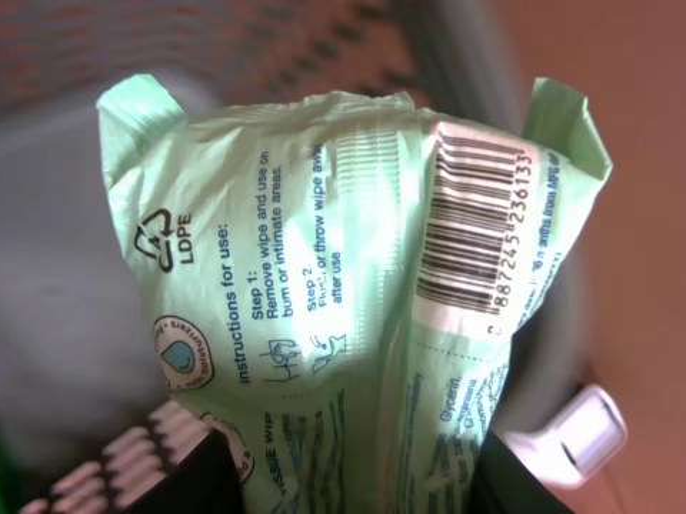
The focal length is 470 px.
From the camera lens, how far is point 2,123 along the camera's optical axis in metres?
0.319

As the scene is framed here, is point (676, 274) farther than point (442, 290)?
Yes

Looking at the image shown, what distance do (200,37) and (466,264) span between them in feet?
1.082

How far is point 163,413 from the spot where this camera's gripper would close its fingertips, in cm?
29.8

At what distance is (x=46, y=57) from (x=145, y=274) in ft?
1.025

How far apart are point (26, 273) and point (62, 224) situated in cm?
4.1

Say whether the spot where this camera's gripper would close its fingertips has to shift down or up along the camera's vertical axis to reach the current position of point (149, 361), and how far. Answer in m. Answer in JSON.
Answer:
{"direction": "down", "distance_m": 0.048}

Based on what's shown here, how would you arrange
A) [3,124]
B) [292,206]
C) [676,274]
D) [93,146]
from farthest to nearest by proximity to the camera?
[676,274], [93,146], [3,124], [292,206]

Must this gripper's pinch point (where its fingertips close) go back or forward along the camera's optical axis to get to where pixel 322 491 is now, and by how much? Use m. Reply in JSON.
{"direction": "back", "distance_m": 0.019}

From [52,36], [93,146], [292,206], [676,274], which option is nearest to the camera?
[292,206]

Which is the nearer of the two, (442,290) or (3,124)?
(442,290)

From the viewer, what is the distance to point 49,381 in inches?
13.28

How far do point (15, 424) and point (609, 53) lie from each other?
1.897ft

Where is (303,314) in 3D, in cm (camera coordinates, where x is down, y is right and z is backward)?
(0.8, -0.6, -6.8)

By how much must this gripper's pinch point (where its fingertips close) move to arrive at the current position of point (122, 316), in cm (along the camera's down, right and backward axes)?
(1.1, -17.1, -26.4)

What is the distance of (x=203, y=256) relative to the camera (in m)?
0.066

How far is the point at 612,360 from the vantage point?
600mm

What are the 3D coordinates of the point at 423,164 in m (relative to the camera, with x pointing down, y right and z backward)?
(-0.013, 0.011, -0.065)

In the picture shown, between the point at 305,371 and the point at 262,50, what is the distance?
300 millimetres

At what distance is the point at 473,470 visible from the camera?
0.064 meters

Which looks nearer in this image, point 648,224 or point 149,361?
point 149,361

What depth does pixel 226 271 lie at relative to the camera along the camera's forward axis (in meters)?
0.066

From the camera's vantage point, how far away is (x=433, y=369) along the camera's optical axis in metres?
0.068

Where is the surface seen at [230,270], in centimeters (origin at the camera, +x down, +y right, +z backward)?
(0.2, -1.6, -6.6)

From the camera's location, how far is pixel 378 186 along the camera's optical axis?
0.213 ft

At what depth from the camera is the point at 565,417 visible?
21.85 inches
